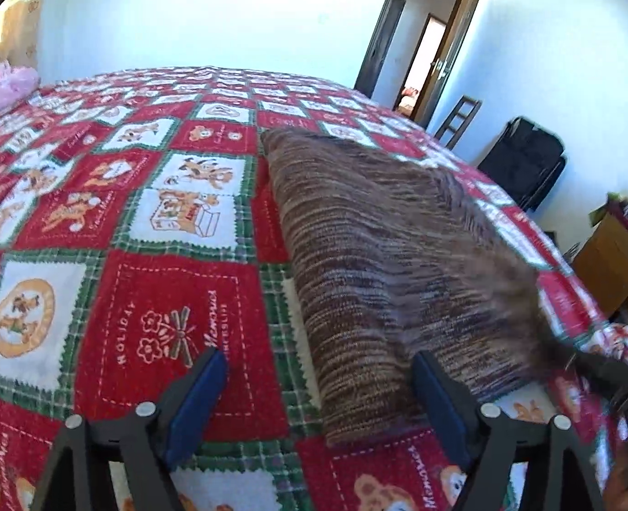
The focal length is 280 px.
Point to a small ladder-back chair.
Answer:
(457, 120)

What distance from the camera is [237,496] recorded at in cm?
6.7

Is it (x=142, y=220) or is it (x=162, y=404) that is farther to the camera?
(x=142, y=220)

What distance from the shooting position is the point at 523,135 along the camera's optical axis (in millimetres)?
1472

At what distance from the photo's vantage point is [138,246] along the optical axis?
136mm

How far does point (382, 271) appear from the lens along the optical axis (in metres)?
0.132

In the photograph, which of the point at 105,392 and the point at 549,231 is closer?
the point at 105,392

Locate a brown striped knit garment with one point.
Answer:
(394, 260)

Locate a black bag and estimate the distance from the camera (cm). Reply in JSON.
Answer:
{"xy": [526, 164], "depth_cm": 144.1}

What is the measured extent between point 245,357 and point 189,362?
0.025 metres

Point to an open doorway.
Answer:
[421,50]

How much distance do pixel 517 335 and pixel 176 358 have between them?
0.187 meters

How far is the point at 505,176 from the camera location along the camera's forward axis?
1.597 metres

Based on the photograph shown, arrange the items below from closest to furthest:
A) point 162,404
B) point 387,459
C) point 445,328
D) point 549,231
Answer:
1. point 162,404
2. point 387,459
3. point 445,328
4. point 549,231

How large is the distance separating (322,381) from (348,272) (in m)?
0.049

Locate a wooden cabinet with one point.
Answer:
(613, 255)

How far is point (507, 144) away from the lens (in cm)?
158.9

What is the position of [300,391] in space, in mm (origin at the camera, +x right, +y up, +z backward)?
(-6, -56, -106)

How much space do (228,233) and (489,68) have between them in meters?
2.718

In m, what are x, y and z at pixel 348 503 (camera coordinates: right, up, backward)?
(0.013, -0.093, -0.073)

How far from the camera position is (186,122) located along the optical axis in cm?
29.7

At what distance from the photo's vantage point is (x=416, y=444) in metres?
0.097
